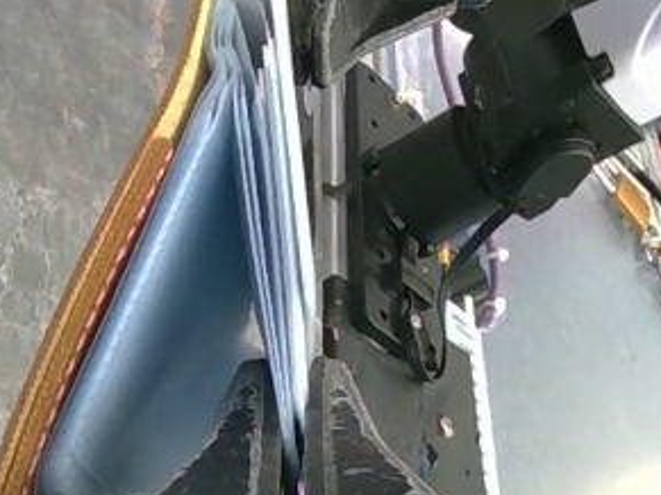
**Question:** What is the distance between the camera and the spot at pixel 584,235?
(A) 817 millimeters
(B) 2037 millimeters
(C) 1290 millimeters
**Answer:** A

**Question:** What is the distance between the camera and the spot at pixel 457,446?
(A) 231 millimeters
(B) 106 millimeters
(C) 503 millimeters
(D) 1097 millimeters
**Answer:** C

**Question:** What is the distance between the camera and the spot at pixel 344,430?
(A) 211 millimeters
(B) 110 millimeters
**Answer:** B

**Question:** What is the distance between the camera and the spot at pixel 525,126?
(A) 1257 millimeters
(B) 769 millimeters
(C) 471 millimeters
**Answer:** C

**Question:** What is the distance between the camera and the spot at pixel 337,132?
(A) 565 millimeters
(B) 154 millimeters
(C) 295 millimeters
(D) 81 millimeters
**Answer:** A

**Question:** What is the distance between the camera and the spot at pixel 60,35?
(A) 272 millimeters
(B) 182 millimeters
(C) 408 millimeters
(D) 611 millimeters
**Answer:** C

